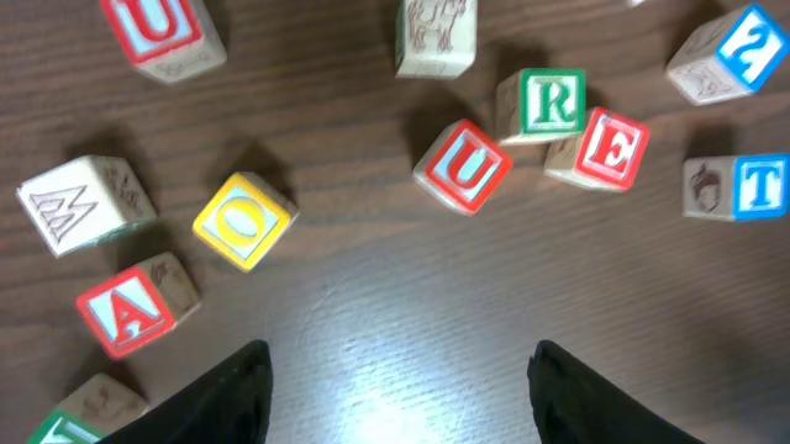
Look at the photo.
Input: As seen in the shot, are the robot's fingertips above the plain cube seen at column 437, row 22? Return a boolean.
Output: False
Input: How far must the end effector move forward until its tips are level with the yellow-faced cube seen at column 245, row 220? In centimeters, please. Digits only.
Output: 7.6
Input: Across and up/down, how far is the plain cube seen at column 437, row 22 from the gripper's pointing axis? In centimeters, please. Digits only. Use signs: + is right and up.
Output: 1.7, 7.4
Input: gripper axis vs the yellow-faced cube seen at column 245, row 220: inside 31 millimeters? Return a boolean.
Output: False
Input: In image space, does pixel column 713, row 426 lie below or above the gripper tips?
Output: Below
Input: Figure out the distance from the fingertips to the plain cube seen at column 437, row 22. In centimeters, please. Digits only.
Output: 13.6
